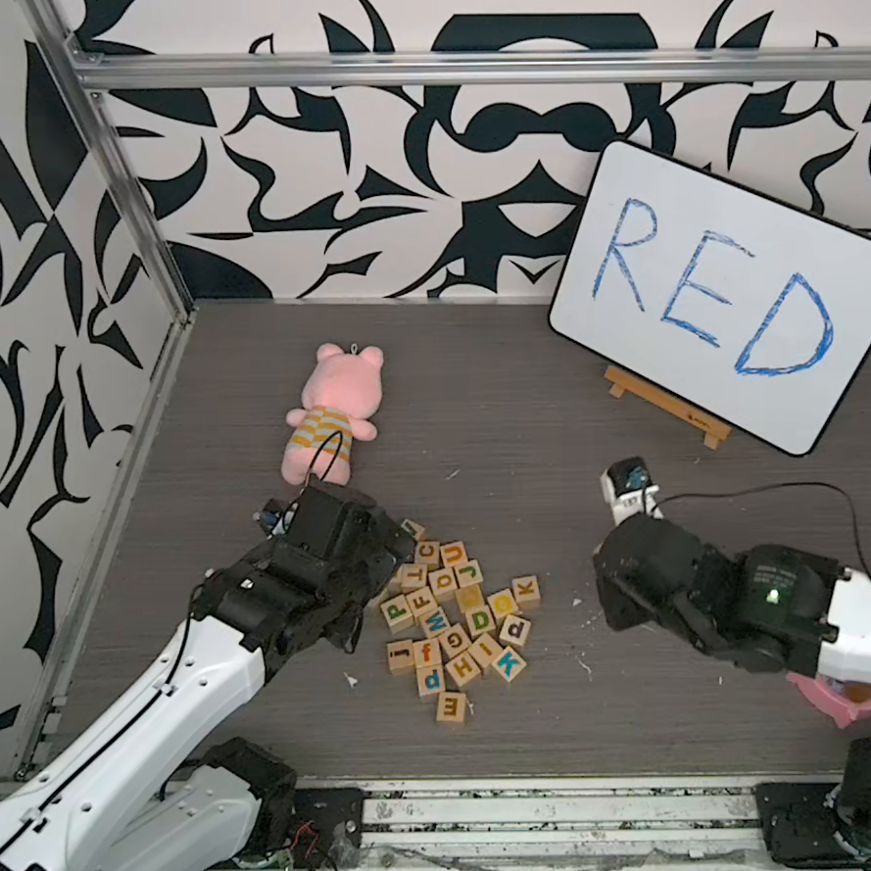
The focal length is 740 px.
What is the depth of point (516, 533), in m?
0.974
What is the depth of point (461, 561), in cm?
91.6
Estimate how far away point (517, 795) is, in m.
0.787
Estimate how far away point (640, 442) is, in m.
1.060
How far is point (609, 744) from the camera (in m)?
0.812
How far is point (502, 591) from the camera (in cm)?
89.2
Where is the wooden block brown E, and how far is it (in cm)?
(451, 706), 80.9 cm
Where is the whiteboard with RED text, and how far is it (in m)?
(760, 313), 0.951 m
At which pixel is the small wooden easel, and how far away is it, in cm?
(715, 429), 101.9 cm
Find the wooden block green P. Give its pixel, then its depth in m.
(397, 612), 0.874 m
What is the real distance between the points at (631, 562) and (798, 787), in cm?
42.6
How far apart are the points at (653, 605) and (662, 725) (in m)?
0.325
